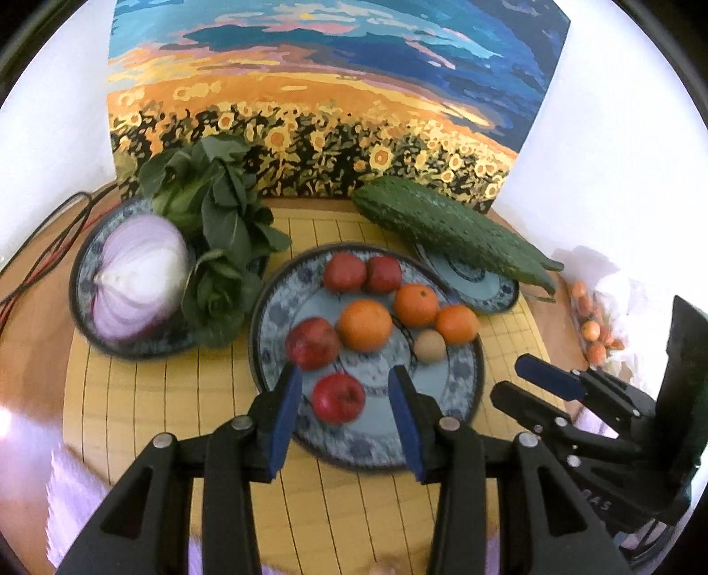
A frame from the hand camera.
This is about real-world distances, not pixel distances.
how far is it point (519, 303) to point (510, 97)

26.2 cm

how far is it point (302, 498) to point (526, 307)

31.1 cm

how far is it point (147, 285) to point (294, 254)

12.7 cm

